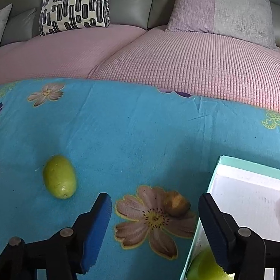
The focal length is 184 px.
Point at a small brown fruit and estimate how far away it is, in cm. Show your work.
Location: (176, 203)
Endpoints: (165, 195), (185, 213)
Size in pixels = √((185 − 165)² + (213 − 195)²) = 27 px
Real size ≈ 2.6 cm
Depth = focal length × real size / size in pixels = 184 × 2.6 / 27 = 17.7 cm
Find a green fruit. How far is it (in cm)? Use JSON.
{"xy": [203, 273], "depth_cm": 11.2}
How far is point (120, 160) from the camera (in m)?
0.217
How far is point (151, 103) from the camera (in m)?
0.279
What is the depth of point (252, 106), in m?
0.281
